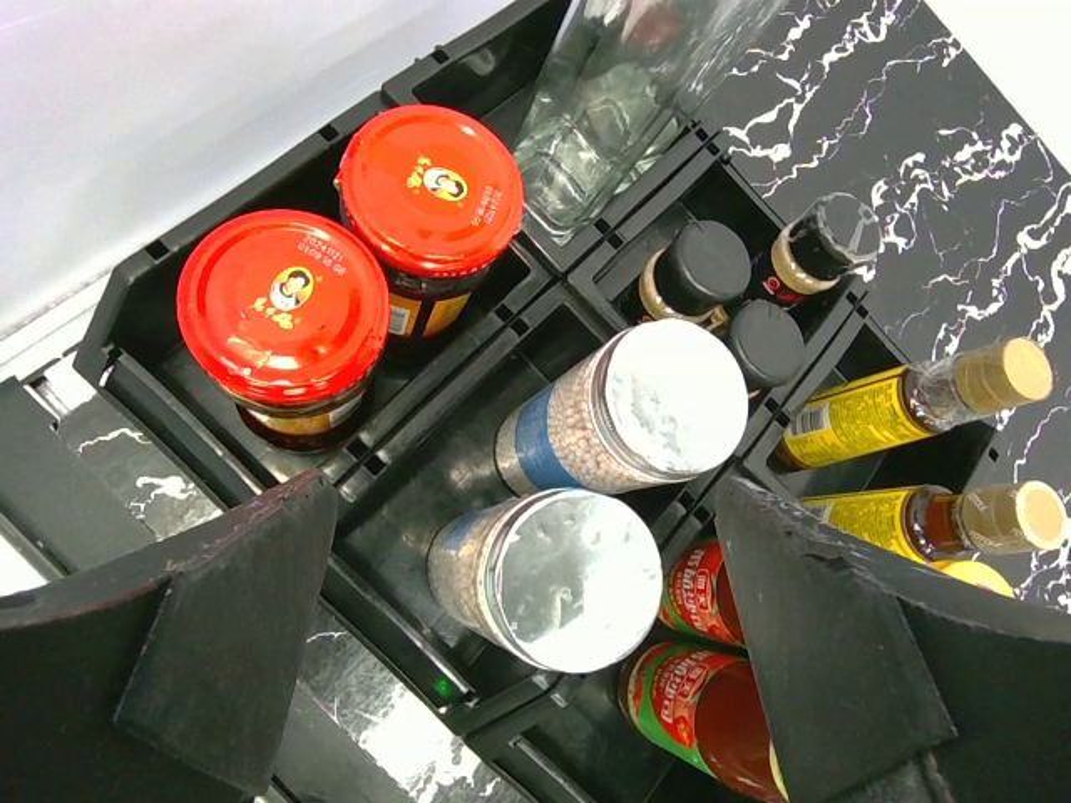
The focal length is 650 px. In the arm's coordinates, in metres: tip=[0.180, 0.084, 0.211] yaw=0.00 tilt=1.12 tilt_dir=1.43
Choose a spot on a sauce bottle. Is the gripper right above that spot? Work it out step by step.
Sauce bottle: at (901, 405)
Going straight down, the gripper lands at: (421, 529)
Offset right in the picture ~ 0.218 m
Offset up in the picture ~ 0.060 m
Picture right, in the arm's axes = (cos(yaw), sin(yaw)) = (cos(0.00), sin(0.00)) = (1.000, 0.000)
Picture up, in the arm's axes = (-sin(yaw), cos(yaw)) = (0.000, 1.000)
Move = offset right * picture right + offset up * picture up = 0.218 * (1.000, 0.000) + 0.060 * (0.000, 1.000) = (0.218, 0.060) m
Goal = tip + move = (0.180, 0.084) + (0.218, 0.060) = (0.398, 0.144) m
Length of the move = sqrt(0.218**2 + 0.060**2) = 0.226 m
Lined up (within 0.02 m)? 0.226 >= 0.02, so no
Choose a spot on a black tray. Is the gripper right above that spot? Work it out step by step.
Black tray: at (481, 74)
Going straight down, the gripper lands at: (421, 529)
Offset right in the picture ~ 0.013 m
Offset up in the picture ~ 0.236 m
Picture right, in the arm's axes = (cos(yaw), sin(yaw)) = (cos(0.00), sin(0.00)) = (1.000, 0.000)
Picture up, in the arm's axes = (-sin(yaw), cos(yaw)) = (0.000, 1.000)
Move = offset right * picture right + offset up * picture up = 0.013 * (1.000, 0.000) + 0.236 * (0.000, 1.000) = (0.013, 0.236) m
Goal = tip + move = (0.180, 0.084) + (0.013, 0.236) = (0.193, 0.320) m
Length of the move = sqrt(0.013**2 + 0.236**2) = 0.236 m
Lined up (within 0.02 m)? 0.236 >= 0.02, so no
